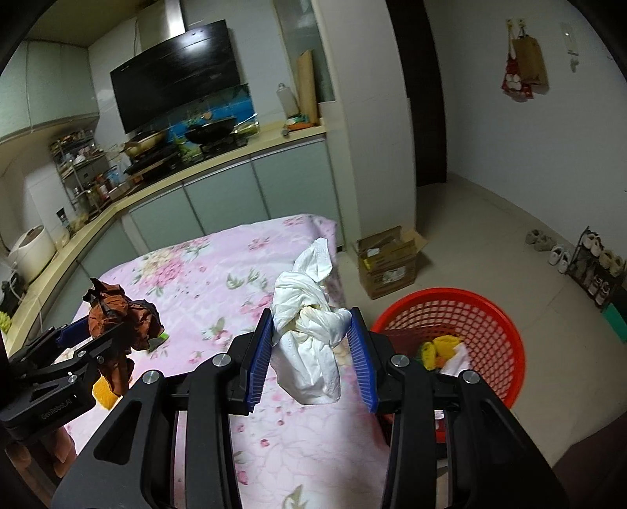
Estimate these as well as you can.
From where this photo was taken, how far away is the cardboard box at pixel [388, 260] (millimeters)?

~1043 millimeters.

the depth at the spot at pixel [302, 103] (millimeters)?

~1114 millimeters.

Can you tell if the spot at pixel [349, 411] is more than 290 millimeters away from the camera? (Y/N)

N.

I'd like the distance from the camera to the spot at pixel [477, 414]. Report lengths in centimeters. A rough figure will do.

~5 centimeters.

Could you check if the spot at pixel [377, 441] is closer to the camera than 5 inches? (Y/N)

N.

